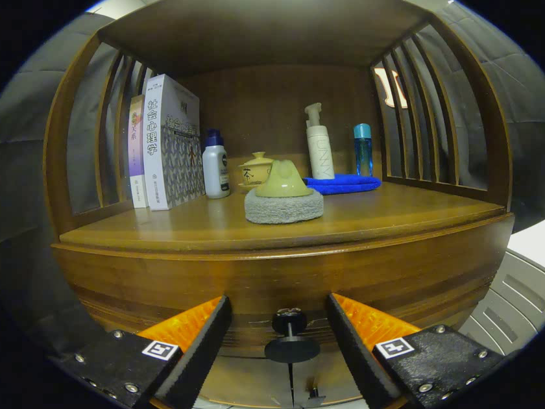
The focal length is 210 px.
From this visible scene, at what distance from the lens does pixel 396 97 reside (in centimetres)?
33.0

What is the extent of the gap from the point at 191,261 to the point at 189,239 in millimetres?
21

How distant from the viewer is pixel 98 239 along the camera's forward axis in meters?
0.152

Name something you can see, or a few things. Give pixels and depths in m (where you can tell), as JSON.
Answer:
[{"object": "countertop", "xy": [375, 218], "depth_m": 0.171}, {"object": "knob", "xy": [289, 337]}, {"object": "bottles", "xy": [215, 165], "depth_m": 0.337}, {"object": "books", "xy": [168, 143], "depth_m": 0.282}, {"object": "sponge", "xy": [283, 204], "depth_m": 0.184}]

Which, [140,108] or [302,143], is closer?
[140,108]

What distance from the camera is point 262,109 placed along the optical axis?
0.443 meters

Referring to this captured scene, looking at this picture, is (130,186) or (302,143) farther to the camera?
(302,143)

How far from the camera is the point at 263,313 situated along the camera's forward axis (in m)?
0.142

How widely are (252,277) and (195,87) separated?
0.522m

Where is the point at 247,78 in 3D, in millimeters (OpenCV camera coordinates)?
(-62, -349, 426)

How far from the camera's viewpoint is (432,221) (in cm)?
14.3

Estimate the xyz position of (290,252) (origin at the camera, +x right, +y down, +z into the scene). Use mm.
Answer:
(12, 37, 139)

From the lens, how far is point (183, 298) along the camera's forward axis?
142 mm

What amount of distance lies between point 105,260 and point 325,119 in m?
0.498

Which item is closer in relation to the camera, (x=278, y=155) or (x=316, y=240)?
(x=316, y=240)

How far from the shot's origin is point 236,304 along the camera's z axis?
0.462 ft

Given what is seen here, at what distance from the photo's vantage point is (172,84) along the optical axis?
0.878 ft

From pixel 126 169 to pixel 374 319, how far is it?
1.305 ft
